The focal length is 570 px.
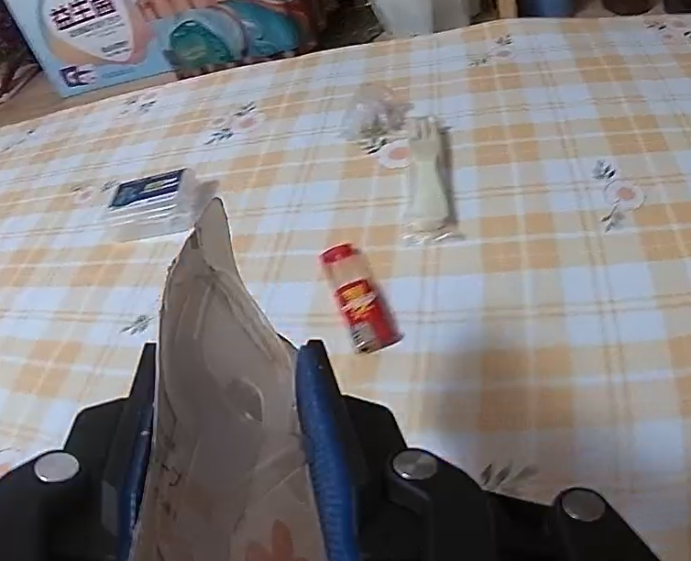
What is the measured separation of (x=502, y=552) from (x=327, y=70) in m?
0.56

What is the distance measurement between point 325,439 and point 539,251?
281 millimetres

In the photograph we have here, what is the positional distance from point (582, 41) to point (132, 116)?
0.51 meters

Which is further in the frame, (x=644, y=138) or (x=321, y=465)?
(x=644, y=138)

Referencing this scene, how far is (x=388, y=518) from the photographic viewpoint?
0.244 ft

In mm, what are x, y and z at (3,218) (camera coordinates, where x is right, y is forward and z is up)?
(-369, 531, 62)

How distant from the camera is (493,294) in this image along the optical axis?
12.69 inches

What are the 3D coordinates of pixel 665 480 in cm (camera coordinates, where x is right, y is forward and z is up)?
(15.4, 22.2, -9.5)

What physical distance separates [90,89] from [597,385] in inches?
33.29

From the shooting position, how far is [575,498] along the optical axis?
2.97 inches

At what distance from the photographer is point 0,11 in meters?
0.90

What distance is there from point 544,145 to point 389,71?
0.651ft

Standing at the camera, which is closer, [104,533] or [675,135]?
[104,533]

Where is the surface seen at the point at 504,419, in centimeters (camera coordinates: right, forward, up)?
(8.1, 26.9, -6.9)

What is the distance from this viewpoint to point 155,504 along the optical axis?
0.07 meters

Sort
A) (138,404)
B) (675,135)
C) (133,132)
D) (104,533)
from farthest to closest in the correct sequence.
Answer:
(133,132), (675,135), (138,404), (104,533)

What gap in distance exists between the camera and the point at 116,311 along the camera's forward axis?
38.7 cm

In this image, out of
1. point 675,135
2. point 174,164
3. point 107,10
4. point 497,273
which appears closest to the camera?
point 497,273

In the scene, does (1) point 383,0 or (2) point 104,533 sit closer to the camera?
(2) point 104,533

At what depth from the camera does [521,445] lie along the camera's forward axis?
0.844 ft

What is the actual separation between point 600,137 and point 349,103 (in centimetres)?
23.4

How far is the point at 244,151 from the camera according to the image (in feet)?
1.62

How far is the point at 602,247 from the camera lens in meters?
0.32
